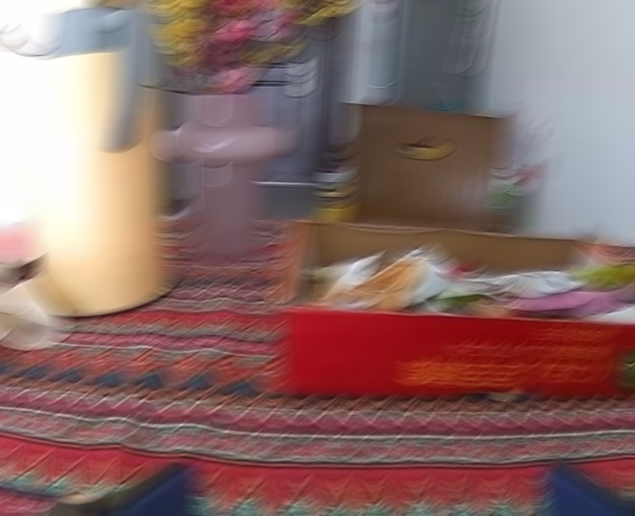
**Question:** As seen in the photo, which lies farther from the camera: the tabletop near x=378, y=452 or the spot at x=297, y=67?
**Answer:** The spot at x=297, y=67

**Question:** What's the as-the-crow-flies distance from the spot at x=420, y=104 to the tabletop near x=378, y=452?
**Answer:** 307.8 centimetres

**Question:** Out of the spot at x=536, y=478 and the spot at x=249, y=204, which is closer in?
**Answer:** The spot at x=536, y=478

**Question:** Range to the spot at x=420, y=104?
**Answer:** 315.3 centimetres

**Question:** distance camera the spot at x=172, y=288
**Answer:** 56.1 centimetres

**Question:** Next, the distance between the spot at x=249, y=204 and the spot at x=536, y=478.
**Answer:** 46.1 centimetres

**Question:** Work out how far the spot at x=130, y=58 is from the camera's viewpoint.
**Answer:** 41.0 centimetres

